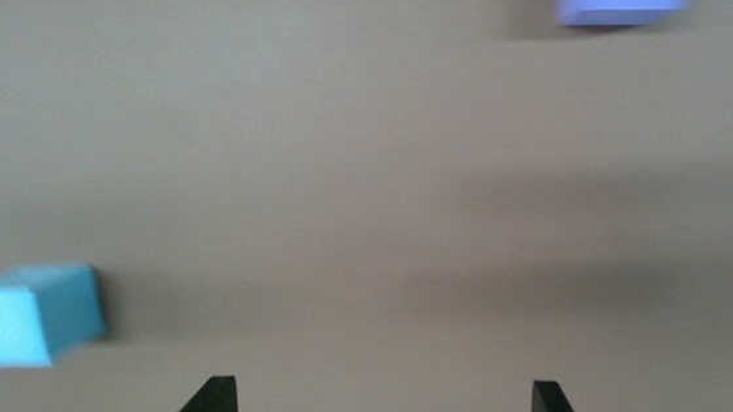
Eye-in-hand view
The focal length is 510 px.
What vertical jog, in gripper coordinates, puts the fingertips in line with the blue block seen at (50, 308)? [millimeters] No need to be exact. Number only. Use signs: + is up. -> -42
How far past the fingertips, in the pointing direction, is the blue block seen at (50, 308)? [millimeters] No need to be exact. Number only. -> 213
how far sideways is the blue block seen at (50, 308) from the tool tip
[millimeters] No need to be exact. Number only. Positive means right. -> -267
